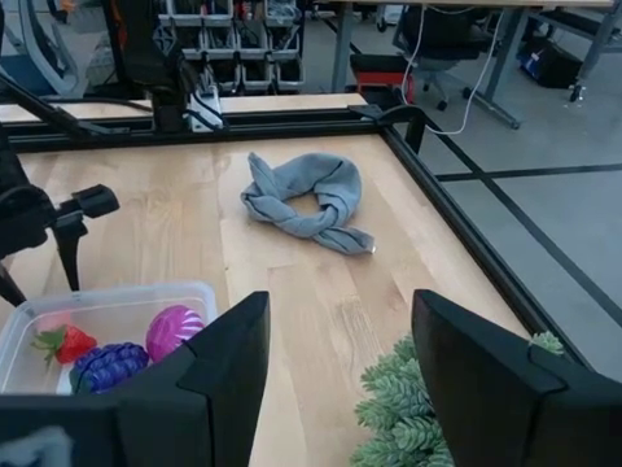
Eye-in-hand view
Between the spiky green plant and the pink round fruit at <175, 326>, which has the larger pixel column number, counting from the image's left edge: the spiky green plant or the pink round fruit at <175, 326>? the spiky green plant
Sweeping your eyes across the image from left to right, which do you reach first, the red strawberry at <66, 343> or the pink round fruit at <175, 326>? the red strawberry
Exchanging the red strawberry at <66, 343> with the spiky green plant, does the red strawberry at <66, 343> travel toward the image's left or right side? right
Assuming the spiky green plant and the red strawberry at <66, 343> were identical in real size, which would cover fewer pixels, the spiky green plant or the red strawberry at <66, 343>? the red strawberry
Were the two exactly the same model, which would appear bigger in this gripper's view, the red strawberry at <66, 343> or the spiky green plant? the spiky green plant
